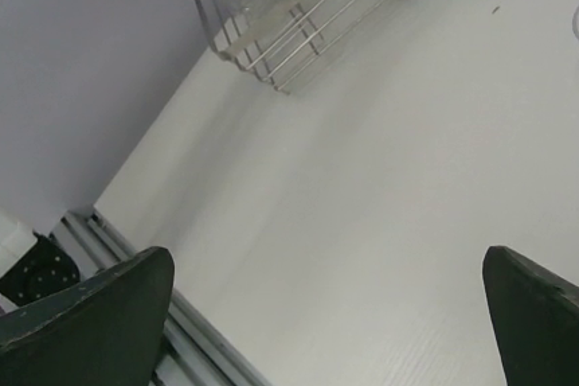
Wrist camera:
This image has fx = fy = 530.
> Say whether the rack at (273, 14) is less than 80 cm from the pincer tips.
yes
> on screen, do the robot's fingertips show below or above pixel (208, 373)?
above
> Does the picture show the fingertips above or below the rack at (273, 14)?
below
